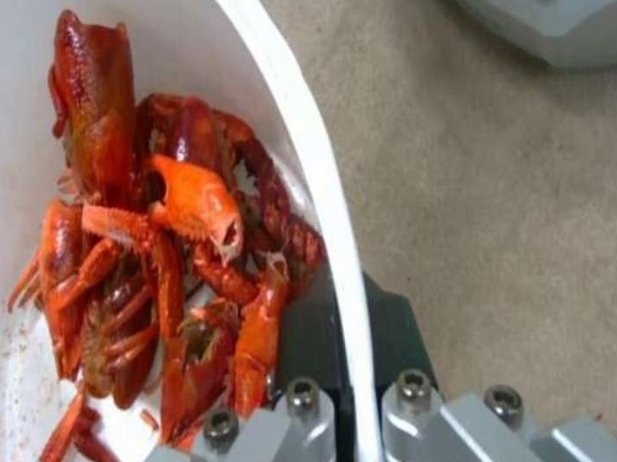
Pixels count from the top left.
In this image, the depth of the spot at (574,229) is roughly 60.4 centimetres.
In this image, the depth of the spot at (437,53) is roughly 71.9 centimetres.
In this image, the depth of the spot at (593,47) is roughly 54.4 centimetres.
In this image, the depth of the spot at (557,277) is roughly 60.7 centimetres.
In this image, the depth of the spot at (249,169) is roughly 16.8 centimetres.
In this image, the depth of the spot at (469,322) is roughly 65.8 centimetres.
